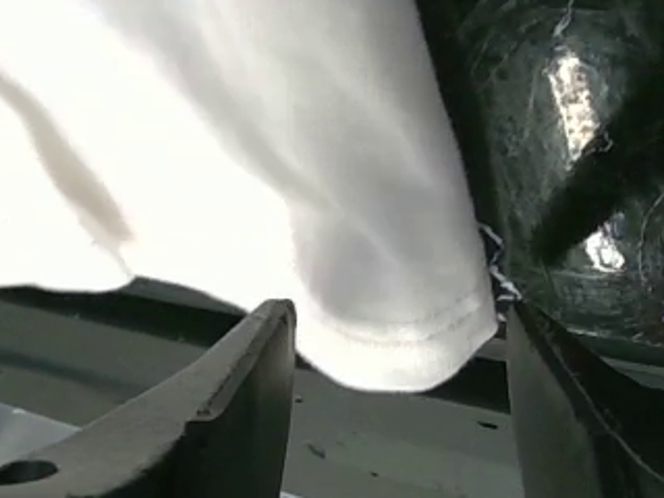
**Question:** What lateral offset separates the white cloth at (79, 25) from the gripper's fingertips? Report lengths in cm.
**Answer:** 4.9 centimetres to the left

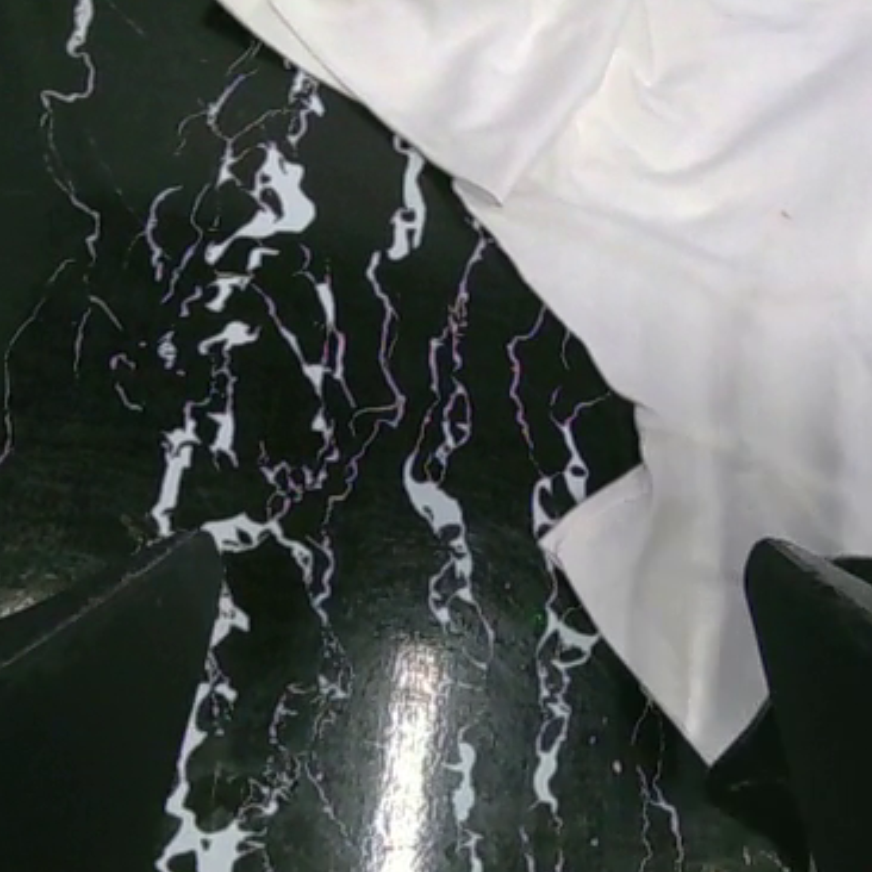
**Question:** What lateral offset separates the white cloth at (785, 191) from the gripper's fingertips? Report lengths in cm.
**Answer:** 14.2 centimetres to the right

